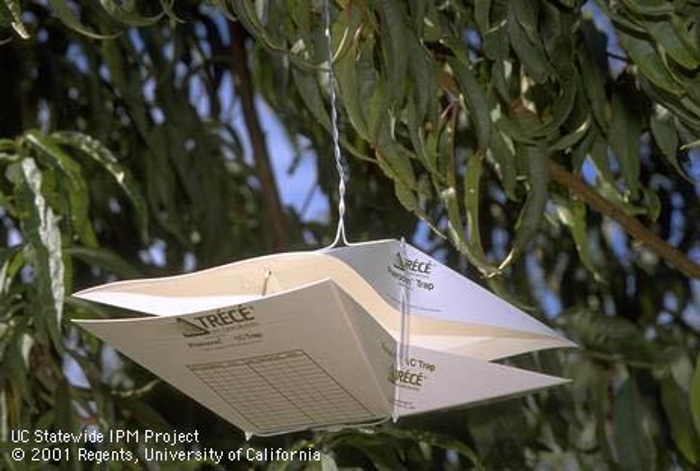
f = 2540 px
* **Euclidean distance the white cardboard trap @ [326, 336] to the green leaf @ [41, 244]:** 0.55 metres
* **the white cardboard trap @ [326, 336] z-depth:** 1.43 metres
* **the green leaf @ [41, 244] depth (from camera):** 1.93 metres
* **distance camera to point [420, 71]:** 1.70 metres
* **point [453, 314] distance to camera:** 1.46 metres
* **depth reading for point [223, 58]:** 2.51 metres
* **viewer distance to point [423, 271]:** 1.46 metres
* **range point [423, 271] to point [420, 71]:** 0.27 metres
